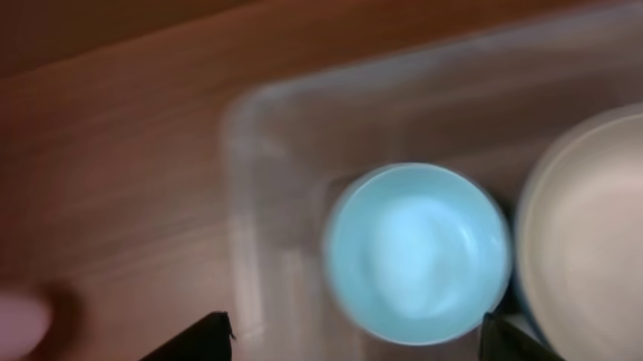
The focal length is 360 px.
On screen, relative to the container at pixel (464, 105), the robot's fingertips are lower.
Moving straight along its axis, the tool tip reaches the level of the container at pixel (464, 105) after 8 inches.
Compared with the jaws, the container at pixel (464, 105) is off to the right.
